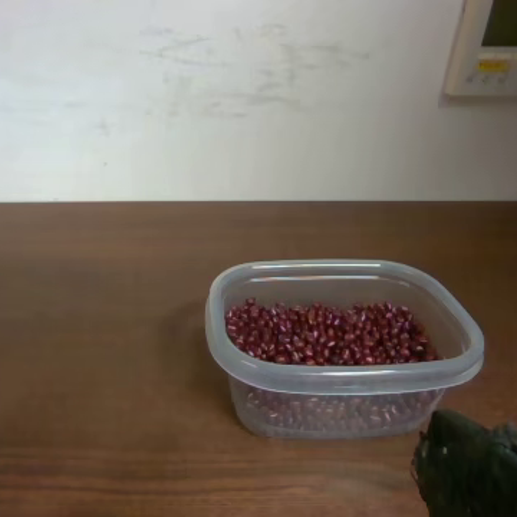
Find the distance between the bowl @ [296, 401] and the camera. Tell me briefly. Approximately 26.9 cm.
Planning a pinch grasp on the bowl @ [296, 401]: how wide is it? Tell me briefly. I'd say 15.3 cm.
